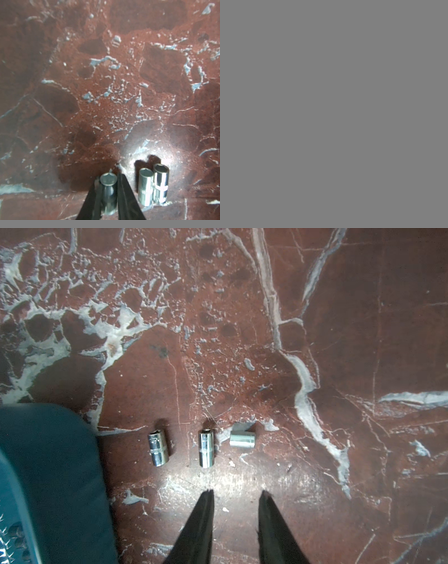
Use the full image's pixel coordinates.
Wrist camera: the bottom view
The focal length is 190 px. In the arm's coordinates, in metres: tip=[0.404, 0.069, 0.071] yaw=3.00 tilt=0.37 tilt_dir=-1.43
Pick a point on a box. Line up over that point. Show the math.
Box: pixel (43, 460)
Where the gripper would land: (243, 452)
Gap right in the picture ≈ -0.119 m
Gap up in the picture ≈ 0.008 m, ignoring height (the point only appears below the landing spot because of the viewpoint)
Picture right, in the arm's axes = (cos(yaw), sin(yaw)) = (cos(3.00), sin(3.00)) = (-0.990, 0.141)
Picture up, in the arm's axes = (-sin(yaw), cos(yaw)) = (-0.141, -0.990)
Move = gap right × picture right + gap up × picture up = -0.119 × (-0.990, 0.141) + 0.008 × (-0.141, -0.990) = (0.117, -0.025) m
New position = tip + move = (0.404, 0.069) + (0.117, -0.025) = (0.521, 0.044) m
Length of the move = √(0.117² + (-0.025)²) = 0.120 m
Already lined up (within 0.02 m)? 0.120 ≥ 0.02, so no
